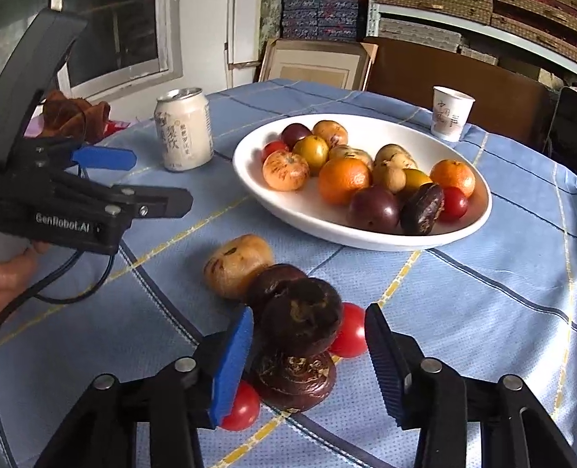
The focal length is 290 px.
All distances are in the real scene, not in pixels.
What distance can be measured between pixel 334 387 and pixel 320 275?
0.261 feet

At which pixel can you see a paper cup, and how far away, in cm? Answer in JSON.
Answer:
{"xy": [450, 111], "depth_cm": 38.1}

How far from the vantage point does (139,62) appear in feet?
3.617

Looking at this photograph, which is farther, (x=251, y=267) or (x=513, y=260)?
(x=513, y=260)

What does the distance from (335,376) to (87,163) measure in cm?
23.2

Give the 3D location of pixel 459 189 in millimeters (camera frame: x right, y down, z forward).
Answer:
(157, -42, 228)

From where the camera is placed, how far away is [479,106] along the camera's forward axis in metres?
0.933

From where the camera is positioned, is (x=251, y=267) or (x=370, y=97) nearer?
(x=251, y=267)

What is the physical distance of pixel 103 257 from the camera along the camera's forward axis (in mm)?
212

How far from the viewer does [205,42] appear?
1.212 meters

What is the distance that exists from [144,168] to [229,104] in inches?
10.09

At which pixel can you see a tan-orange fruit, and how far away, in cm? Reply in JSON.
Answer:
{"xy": [236, 266], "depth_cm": 16.4}

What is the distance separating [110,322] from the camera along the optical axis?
164 mm

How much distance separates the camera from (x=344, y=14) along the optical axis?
1.171 meters

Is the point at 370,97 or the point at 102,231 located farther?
the point at 370,97

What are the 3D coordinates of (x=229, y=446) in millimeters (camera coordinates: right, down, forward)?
(-32, 105, 112)

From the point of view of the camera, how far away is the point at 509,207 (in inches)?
10.61

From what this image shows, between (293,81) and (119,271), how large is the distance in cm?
66.3

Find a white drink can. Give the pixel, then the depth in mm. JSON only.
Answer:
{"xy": [183, 135], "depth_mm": 286}

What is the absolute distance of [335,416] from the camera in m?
0.126

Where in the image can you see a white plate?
(471, 223)
